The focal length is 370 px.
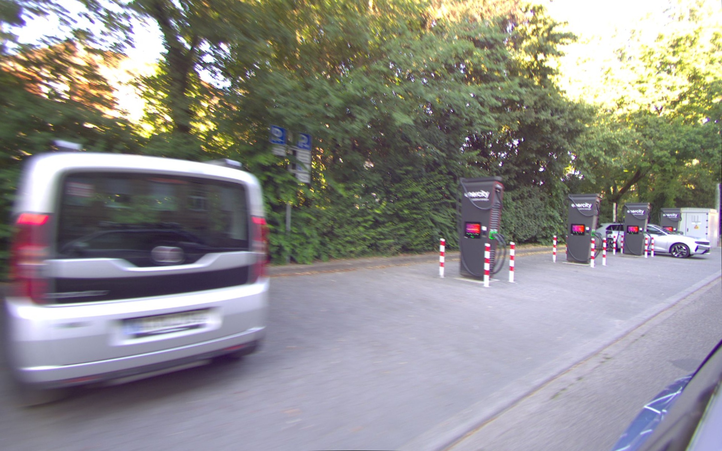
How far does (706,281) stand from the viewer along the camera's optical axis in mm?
9649

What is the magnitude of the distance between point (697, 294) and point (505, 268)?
3.99 metres

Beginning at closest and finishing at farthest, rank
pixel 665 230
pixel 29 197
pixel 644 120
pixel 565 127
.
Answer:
pixel 29 197
pixel 565 127
pixel 665 230
pixel 644 120

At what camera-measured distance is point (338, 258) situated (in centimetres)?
1044

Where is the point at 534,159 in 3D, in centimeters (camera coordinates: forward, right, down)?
(1801, 862, -284)

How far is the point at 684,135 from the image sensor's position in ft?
65.2

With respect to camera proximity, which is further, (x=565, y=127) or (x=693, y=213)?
(x=693, y=213)

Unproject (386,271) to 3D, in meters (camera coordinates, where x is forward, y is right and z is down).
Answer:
(9.20, 0.74, 1.19)

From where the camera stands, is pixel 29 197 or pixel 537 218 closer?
pixel 29 197

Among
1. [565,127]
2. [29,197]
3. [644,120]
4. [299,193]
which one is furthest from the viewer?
[644,120]

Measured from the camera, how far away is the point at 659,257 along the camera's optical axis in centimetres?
1533

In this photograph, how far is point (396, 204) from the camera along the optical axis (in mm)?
11791

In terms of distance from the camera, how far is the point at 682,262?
13697 millimetres

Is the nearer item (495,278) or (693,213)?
(495,278)

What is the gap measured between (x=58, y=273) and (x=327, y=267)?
697 cm

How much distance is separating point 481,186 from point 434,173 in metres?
4.38

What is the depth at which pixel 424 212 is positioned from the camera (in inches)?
484

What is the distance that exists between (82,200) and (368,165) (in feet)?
29.1

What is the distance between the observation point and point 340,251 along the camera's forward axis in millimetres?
10752

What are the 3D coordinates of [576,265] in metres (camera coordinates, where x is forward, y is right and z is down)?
(11.81, 6.97, 1.35)

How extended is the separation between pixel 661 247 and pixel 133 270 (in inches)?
847

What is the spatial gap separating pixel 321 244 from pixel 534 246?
11.1 metres

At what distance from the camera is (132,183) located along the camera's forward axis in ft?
8.71
